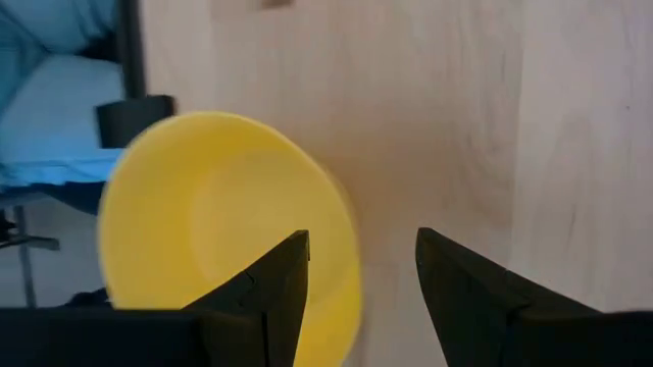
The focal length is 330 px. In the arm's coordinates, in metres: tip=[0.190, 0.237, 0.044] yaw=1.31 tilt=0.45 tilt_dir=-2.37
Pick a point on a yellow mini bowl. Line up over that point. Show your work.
Yellow mini bowl: at (219, 219)
Spot straight below the gripper: (389, 215)
Offset right in the image: about -0.089 m
Offset up in the image: about -0.008 m
Image right, in the arm's axes = (cos(yaw), sin(yaw)) = (cos(1.31), sin(1.31)) = (0.258, 0.966)
Image up, in the arm's axes = (-sin(yaw), cos(yaw)) = (-0.966, 0.258)
Move = offset right * image right + offset up * image up = -0.089 * (0.258, 0.966) + (-0.008) * (-0.966, 0.258) = (-0.015, -0.088) m
Target = tip + move = (0.190, 0.237) + (-0.015, -0.088) = (0.175, 0.149) m
Distance to move = sqrt((-0.015)^2 + (-0.088)^2) = 0.089 m
Already lined up (within 0.02 m)? 0.089 >= 0.02, so no
